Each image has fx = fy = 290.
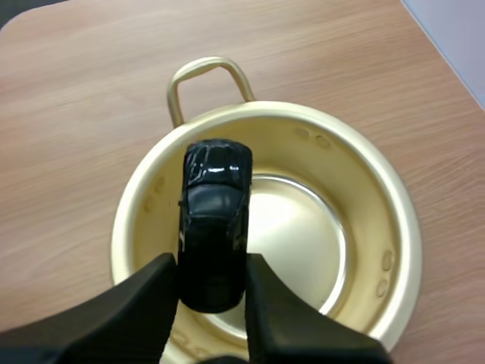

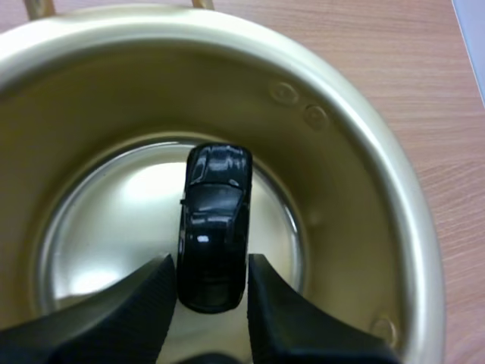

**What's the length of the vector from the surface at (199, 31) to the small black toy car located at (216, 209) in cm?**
6.1

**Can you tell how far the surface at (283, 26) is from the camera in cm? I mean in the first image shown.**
31.3

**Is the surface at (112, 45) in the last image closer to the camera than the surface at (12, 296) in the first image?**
Yes

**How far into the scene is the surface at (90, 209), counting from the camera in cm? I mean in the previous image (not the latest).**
24.3

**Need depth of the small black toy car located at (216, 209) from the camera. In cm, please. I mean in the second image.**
10.6

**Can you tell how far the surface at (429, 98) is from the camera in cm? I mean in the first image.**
26.2

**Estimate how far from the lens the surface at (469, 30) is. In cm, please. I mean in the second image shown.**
22.3

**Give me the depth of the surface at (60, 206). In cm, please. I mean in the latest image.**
13.0

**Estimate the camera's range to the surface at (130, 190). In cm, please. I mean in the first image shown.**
17.6

